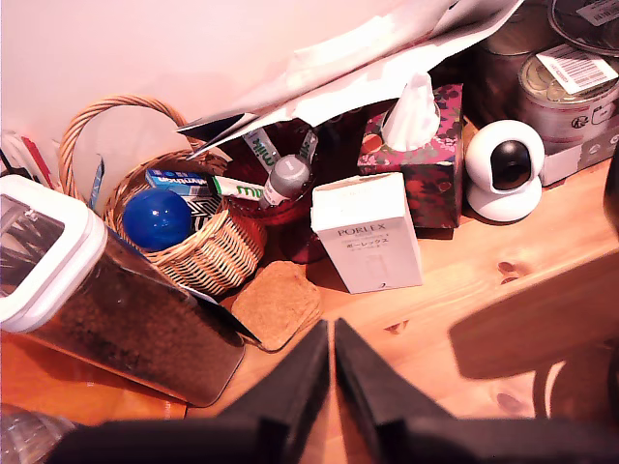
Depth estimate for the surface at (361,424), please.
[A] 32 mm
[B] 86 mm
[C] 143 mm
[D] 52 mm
B
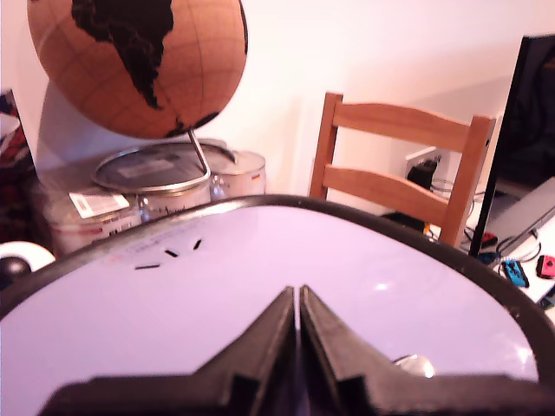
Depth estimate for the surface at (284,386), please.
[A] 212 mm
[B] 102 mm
B
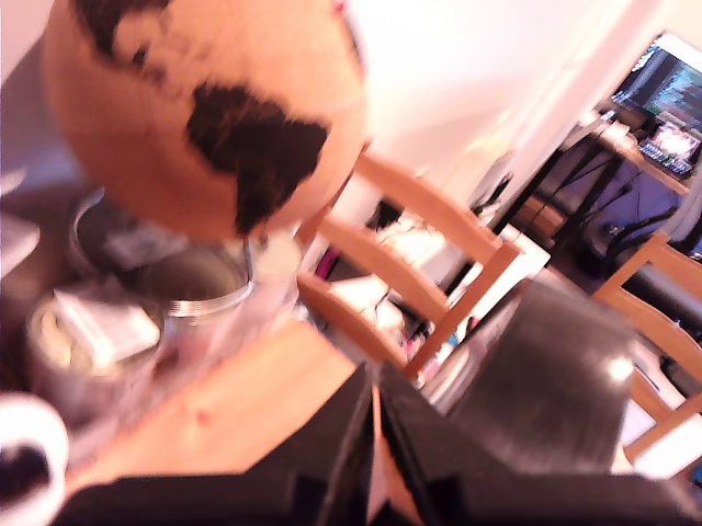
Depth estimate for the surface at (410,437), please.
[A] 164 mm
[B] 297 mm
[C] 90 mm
C
